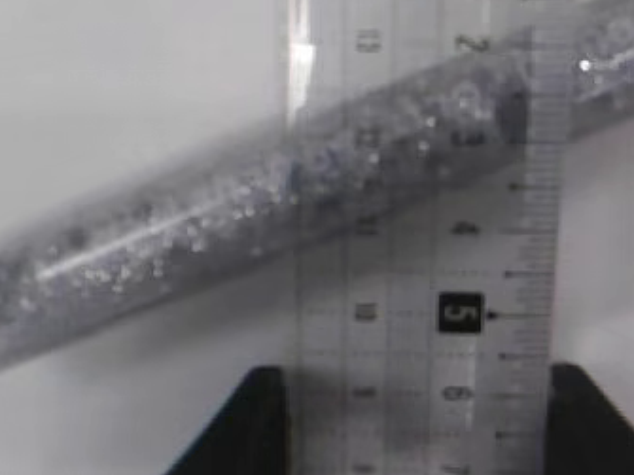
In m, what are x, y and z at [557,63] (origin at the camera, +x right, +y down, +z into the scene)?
(0.024, -0.018, 0.092)

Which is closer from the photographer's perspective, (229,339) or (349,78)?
(349,78)

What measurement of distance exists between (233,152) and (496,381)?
1.51 inches

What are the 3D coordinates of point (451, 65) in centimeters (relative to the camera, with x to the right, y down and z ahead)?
(1.4, -1.7, 9.2)

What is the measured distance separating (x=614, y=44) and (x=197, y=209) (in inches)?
1.86

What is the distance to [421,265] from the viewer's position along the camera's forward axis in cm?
9.9

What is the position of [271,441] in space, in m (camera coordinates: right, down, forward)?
(-0.005, 0.021, 0.099)

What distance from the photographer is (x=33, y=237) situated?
0.357 feet

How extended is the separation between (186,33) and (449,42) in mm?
33

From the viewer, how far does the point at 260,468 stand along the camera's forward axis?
0.306 ft

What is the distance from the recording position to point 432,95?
0.306 ft

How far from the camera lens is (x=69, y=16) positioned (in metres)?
0.109

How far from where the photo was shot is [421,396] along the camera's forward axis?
104 mm

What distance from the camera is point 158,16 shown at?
10.8cm

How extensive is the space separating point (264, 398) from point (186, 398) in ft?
0.061

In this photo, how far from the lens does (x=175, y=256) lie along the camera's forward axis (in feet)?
0.341

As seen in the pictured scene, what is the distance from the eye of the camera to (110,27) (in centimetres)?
10.9

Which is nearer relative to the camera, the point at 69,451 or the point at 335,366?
the point at 335,366

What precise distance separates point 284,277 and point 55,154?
0.031m
